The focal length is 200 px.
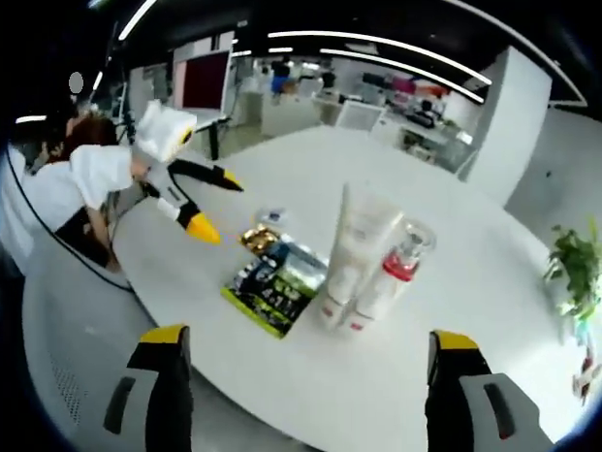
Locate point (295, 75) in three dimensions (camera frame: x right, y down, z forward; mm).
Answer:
(-146, -2861, 3135)

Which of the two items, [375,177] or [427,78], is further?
[427,78]

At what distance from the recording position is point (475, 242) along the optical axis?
17.77 inches

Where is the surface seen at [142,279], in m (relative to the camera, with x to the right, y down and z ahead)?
(-0.276, 0.088, 0.270)

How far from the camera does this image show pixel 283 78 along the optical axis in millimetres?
2429

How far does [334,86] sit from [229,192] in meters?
4.222

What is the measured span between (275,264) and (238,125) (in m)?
3.616

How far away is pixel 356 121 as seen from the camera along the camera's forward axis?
1678 millimetres

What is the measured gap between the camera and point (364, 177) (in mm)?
627

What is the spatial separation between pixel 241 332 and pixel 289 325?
65mm

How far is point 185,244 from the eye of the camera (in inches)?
13.45

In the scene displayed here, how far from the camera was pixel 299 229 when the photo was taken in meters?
0.404

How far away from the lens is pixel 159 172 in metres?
0.208

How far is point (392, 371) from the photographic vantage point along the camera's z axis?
0.207 meters

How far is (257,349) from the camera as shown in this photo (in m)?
0.224

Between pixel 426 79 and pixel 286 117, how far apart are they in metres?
3.109

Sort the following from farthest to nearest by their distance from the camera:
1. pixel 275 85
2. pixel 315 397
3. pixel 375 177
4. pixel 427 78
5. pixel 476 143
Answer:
pixel 427 78 > pixel 275 85 > pixel 476 143 > pixel 375 177 > pixel 315 397

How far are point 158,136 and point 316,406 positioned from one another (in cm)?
36.2

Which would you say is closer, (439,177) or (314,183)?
(314,183)

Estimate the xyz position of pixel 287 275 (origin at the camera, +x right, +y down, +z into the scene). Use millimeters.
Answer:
(-21, 78, 314)

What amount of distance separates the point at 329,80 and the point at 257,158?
4.020 metres

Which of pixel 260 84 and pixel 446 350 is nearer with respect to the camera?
pixel 446 350

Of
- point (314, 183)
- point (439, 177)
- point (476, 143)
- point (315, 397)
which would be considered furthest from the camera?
point (476, 143)
